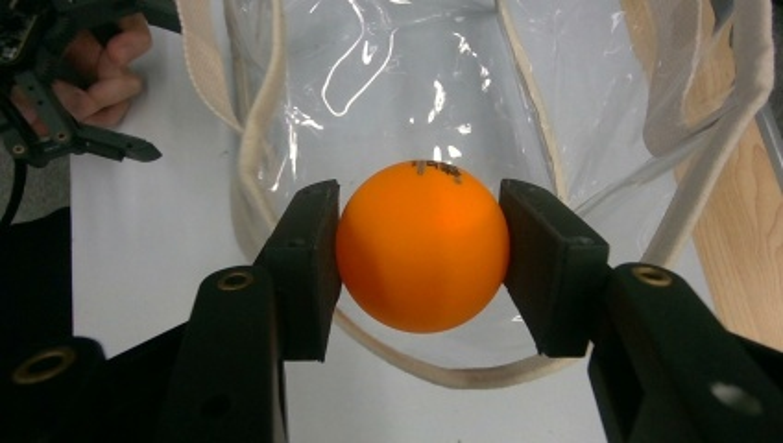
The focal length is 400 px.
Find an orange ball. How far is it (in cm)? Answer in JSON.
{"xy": [421, 231], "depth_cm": 8.9}
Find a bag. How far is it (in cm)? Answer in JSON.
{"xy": [569, 96], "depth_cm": 33.1}
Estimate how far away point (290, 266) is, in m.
0.077
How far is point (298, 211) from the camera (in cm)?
9.3
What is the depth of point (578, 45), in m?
0.340
